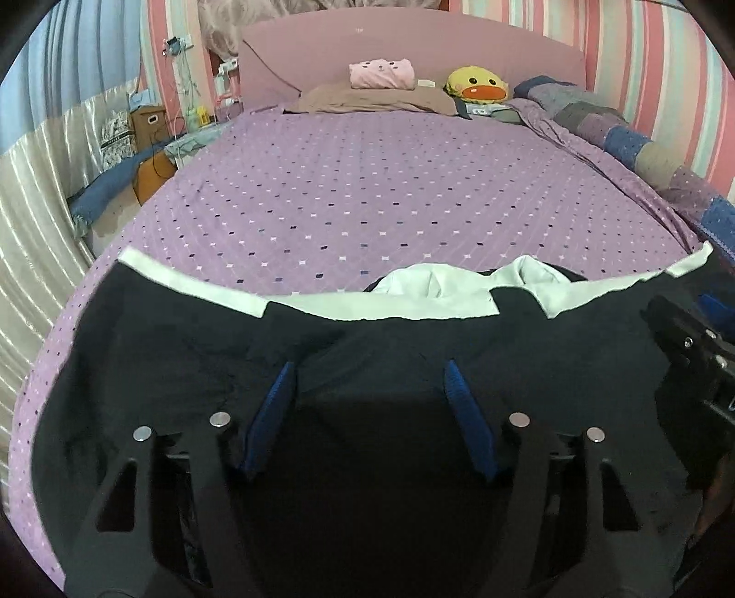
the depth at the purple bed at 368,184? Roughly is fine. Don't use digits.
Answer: forty-eight centimetres
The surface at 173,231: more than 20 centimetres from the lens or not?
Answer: yep
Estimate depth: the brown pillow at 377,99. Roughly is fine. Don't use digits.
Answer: ninety-seven centimetres
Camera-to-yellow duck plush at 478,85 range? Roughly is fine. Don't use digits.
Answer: ninety-seven centimetres
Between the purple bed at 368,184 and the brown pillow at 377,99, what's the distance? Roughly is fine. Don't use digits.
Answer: seventy-eight centimetres
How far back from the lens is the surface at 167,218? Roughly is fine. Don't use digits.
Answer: forty-five centimetres
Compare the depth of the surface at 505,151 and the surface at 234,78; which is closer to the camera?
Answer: the surface at 505,151
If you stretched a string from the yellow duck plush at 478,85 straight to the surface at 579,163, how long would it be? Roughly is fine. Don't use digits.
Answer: sixty-four centimetres
